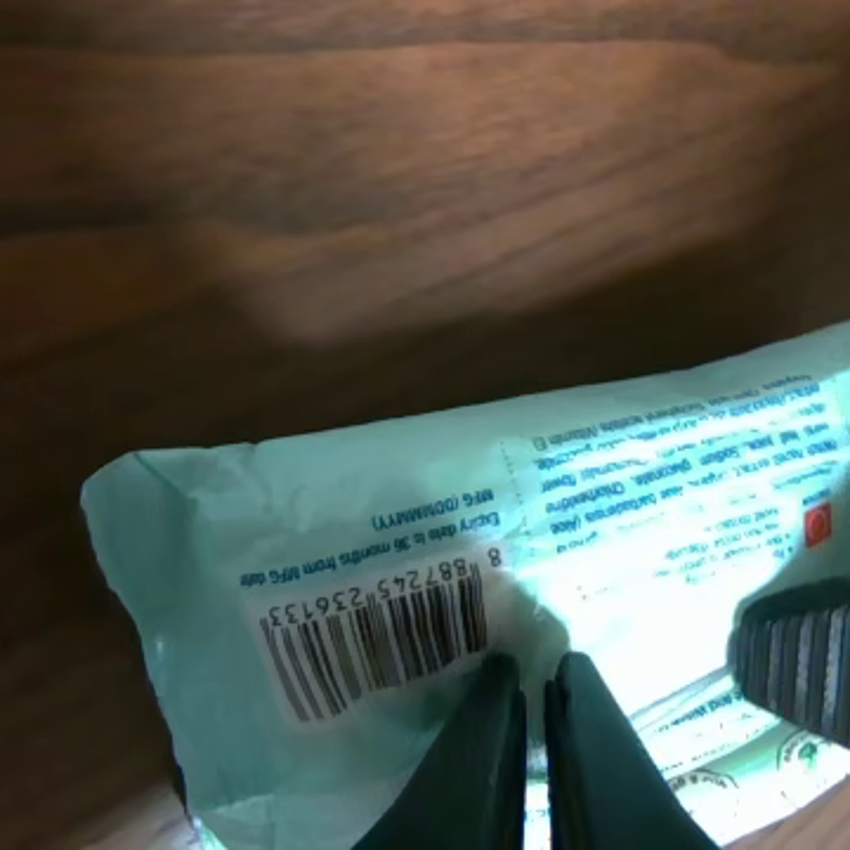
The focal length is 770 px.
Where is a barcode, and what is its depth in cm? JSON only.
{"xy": [360, 638], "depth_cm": 8.2}
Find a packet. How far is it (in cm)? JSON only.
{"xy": [532, 527], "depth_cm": 8.9}
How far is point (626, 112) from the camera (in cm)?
11.6
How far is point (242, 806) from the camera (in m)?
0.08
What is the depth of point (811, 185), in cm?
14.2
